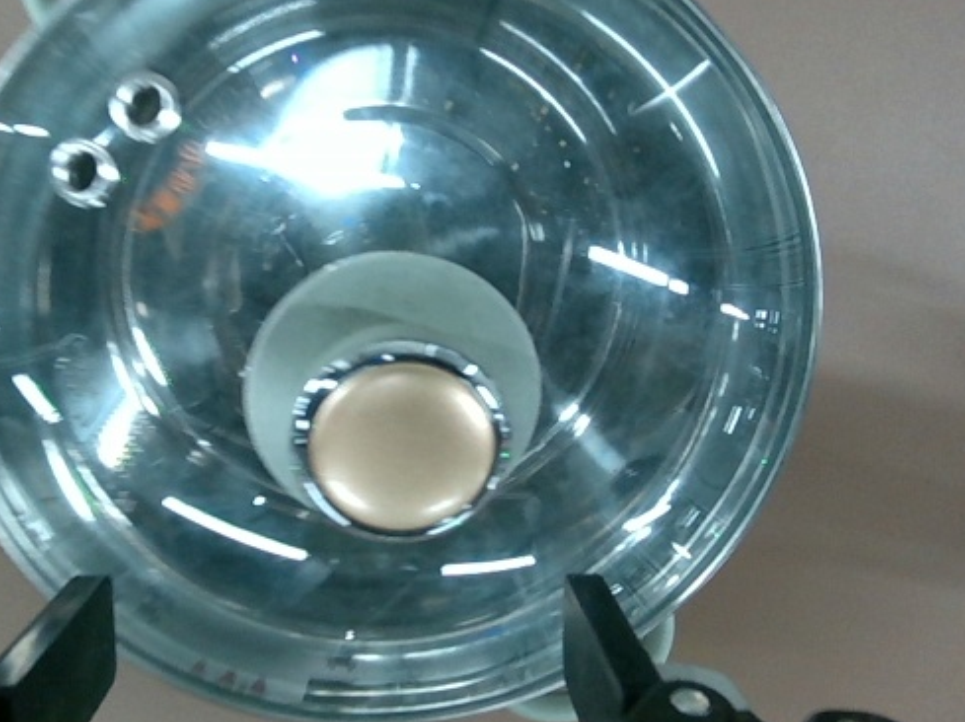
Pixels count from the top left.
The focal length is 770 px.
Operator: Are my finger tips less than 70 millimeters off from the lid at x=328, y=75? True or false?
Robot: False.
